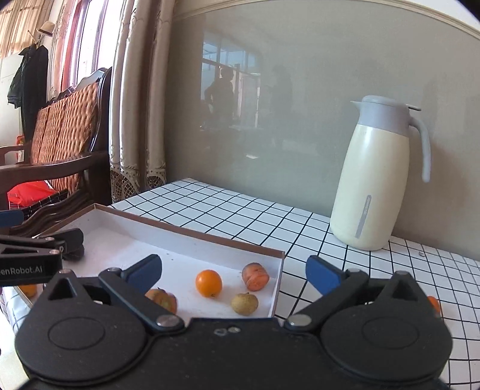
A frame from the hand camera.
Scanning the image like a line of Arabic text, which would you come to first, the cream thermos jug or the orange fruit at <209, 280>?

the cream thermos jug

If the arm must grab whichever item is horizontally nearer the left edge of the image, which does it take, the cream thermos jug or the orange fruit at <209, 280>?

the orange fruit

Counting pixel rows from the top of the image, which of the orange fruit at <209, 280> or the cream thermos jug has the higher row index?

the orange fruit

